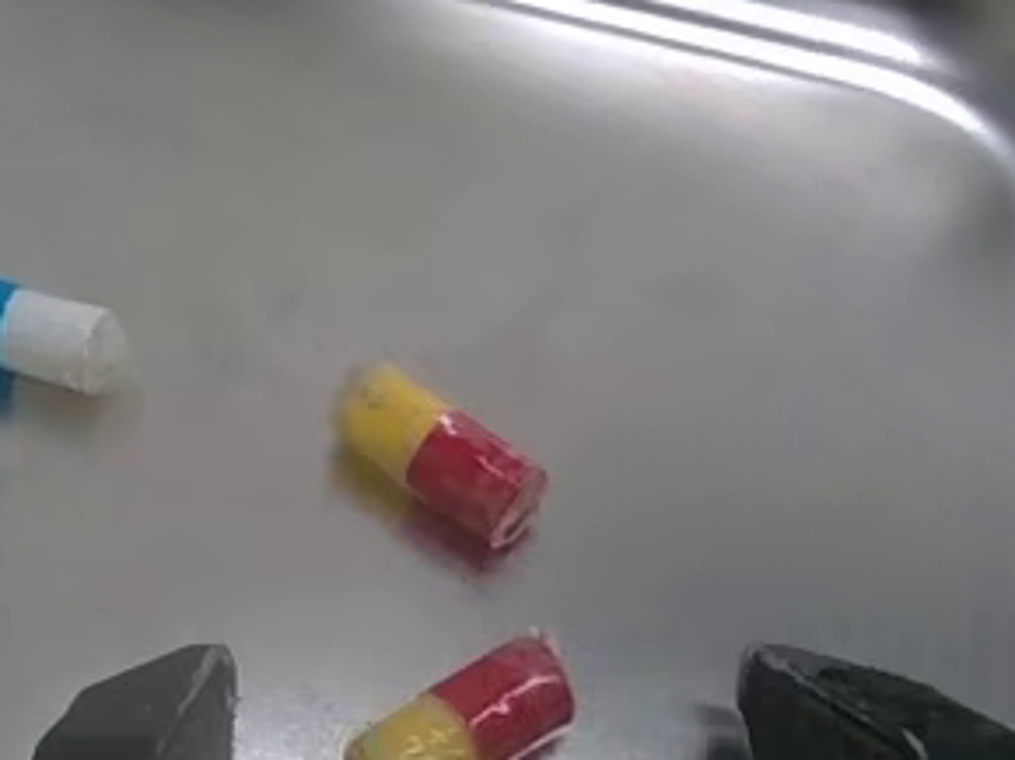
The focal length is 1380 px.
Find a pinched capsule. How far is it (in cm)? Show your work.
Pixel: (407, 432)
Opposite edges: (348, 389), (530, 520)
Apparent span = sqrt((530 - 348)^2 + (520 - 389)^2) = 224 px
Physical span ≈ 1.9 cm
Distance from the camera = focal length * physical span / apparent span = 1380 * 1.9 / 224 = 11.7 cm
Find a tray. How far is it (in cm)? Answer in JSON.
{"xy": [855, 225], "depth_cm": 14.1}
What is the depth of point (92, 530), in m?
0.115
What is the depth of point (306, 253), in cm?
13.4
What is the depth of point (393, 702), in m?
0.108
